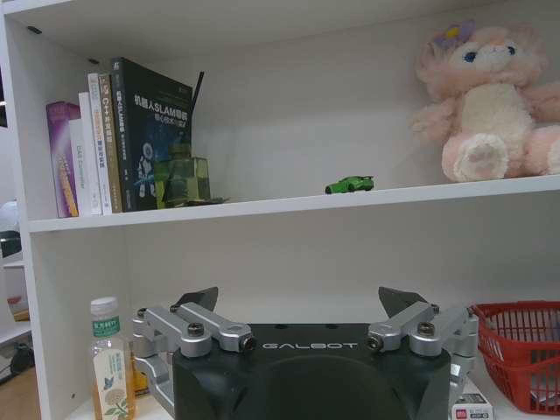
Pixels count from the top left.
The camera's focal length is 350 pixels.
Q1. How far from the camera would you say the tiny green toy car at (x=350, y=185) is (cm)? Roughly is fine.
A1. Its depth is about 50 cm.

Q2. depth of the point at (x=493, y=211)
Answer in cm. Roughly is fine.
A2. It's roughly 64 cm from the lens.

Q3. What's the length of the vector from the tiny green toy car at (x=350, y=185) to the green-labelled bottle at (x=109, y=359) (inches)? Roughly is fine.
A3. Looks like 18 in.

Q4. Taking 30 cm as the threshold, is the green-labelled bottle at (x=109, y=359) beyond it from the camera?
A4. Yes.

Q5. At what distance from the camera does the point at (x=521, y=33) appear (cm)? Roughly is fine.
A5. Roughly 55 cm from the viewpoint.

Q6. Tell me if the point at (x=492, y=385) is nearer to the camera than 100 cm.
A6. Yes.

